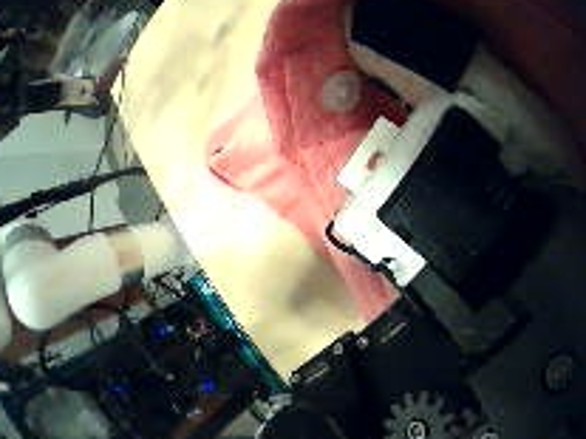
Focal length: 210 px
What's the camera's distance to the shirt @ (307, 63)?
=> The camera is 17.4 cm from the shirt @ (307, 63).
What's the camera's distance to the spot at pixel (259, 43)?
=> The camera is 22.5 cm from the spot at pixel (259, 43).
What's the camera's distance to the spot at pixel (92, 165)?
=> The camera is 133.0 cm from the spot at pixel (92, 165).
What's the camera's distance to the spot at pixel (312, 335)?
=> The camera is 26.7 cm from the spot at pixel (312, 335).
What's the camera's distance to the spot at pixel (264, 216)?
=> The camera is 26.5 cm from the spot at pixel (264, 216).
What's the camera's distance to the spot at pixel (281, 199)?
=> The camera is 23.4 cm from the spot at pixel (281, 199).
